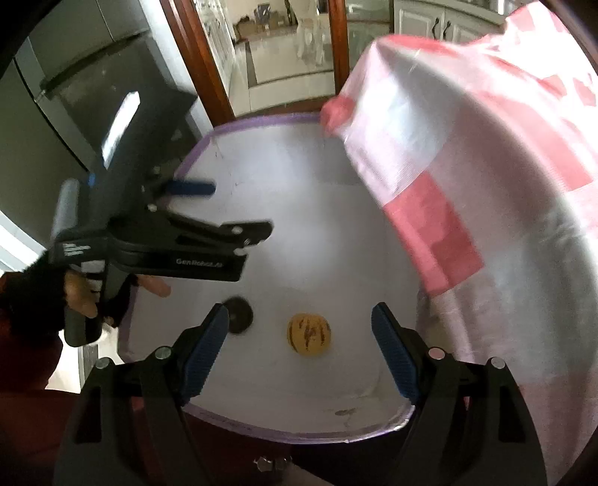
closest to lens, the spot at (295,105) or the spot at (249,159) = the spot at (249,159)
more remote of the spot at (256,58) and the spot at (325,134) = the spot at (256,58)
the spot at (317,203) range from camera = 32.6 centimetres
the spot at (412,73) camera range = 9.0 centimetres
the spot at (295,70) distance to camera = 166.7 centimetres
